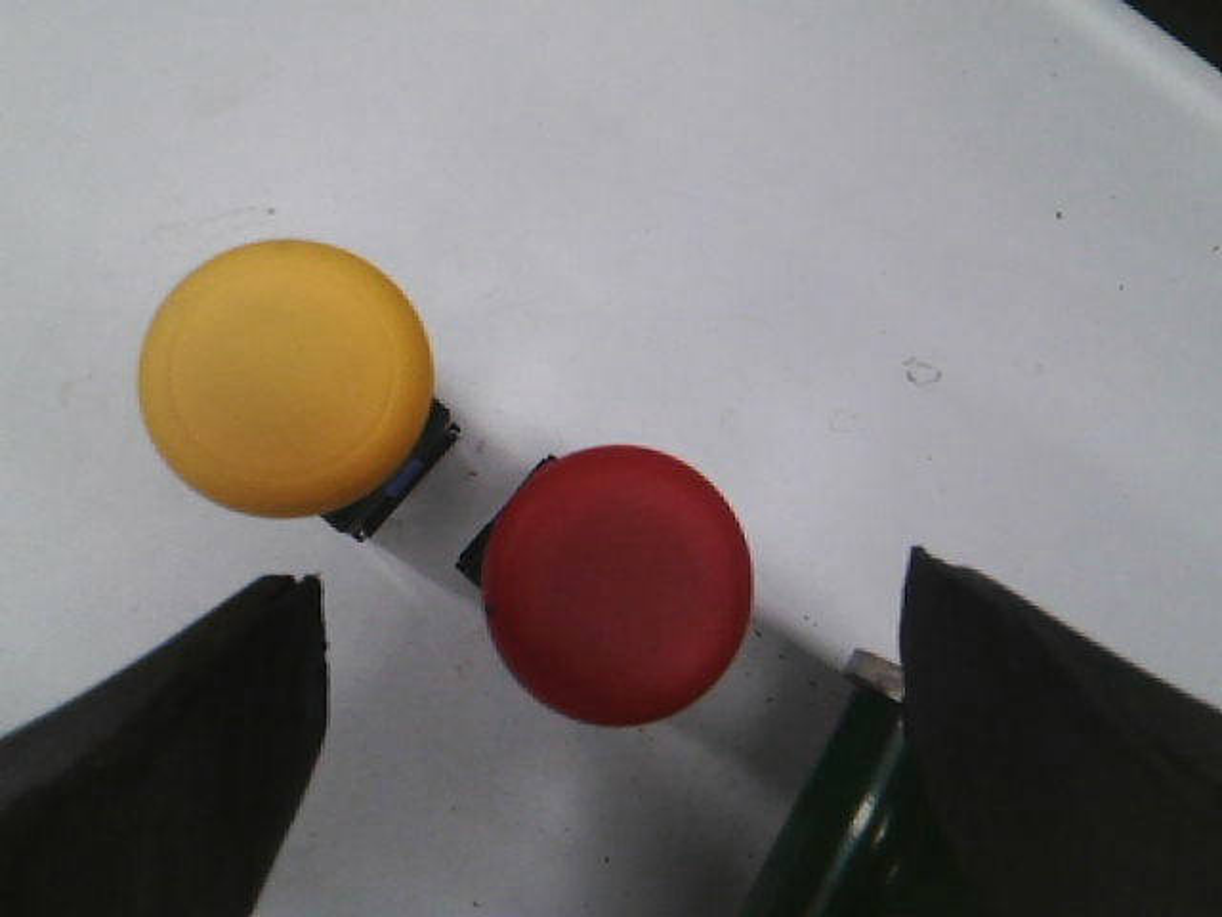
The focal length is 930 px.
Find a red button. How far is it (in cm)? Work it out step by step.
Pixel: (617, 562)
Endpoints: (600, 447), (635, 722)
Apparent span = sqrt((635 - 600)**2 + (722 - 447)**2) = 277 px
True span ~ 3.8 cm
Distance = focal length * true span / apparent span = 930 * 3.8 / 277 = 12.8 cm
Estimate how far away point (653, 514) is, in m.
0.133
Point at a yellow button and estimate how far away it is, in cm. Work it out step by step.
Pixel: (287, 363)
Endpoints: (140, 378), (432, 378)
Apparent span = 432 - 140 = 292 px
True span ~ 3.8 cm
Distance = focal length * true span / apparent span = 930 * 3.8 / 292 = 12.1 cm
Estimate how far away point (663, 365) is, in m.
0.215
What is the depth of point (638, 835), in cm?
19.7
